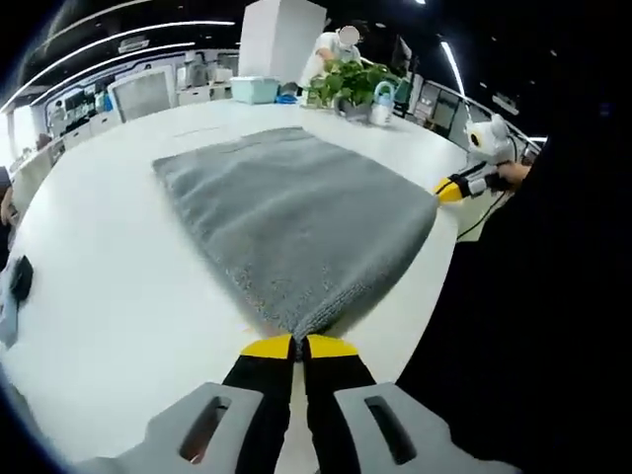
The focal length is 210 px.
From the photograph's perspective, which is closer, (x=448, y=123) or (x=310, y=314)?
(x=310, y=314)

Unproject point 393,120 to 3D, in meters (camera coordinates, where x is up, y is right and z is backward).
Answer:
(0.754, 0.553, -1.085)

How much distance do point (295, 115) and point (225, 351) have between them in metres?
0.726

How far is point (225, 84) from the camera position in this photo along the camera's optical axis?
2141 mm

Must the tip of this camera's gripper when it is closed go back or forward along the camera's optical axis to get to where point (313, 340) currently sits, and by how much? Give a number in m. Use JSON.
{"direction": "back", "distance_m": 0.026}

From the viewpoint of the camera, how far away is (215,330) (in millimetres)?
122

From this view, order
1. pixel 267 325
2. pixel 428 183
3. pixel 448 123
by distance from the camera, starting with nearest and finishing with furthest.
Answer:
pixel 267 325 < pixel 428 183 < pixel 448 123

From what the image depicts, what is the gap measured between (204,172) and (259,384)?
0.271 m

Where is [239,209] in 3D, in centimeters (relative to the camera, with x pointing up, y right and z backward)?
(3.1, -6.8, -20.5)

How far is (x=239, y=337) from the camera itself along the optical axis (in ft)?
0.400

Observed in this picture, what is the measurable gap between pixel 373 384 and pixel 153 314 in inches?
5.82

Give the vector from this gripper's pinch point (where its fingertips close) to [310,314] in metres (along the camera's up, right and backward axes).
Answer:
(0.002, 0.005, -0.006)

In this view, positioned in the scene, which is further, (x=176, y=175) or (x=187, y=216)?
(x=176, y=175)

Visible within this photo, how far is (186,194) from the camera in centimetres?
21.4

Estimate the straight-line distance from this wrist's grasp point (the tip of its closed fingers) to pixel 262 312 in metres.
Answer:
0.027

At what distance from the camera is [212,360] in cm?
10.6

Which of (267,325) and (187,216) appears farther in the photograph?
(187,216)

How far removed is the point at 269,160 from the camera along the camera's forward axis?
0.983ft

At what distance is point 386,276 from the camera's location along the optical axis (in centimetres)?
17.8

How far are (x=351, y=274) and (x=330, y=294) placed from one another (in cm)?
2.9

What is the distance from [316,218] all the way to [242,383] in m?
0.174

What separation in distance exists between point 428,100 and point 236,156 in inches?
287.64

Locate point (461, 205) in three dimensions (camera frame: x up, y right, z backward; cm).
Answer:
(7.0, 31.7, -33.6)

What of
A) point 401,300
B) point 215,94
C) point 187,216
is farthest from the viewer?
point 215,94

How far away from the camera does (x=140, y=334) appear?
0.336 feet

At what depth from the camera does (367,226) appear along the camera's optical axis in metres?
0.219

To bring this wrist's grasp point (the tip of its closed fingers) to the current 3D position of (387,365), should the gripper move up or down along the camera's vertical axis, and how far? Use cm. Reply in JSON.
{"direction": "down", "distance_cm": 3.8}
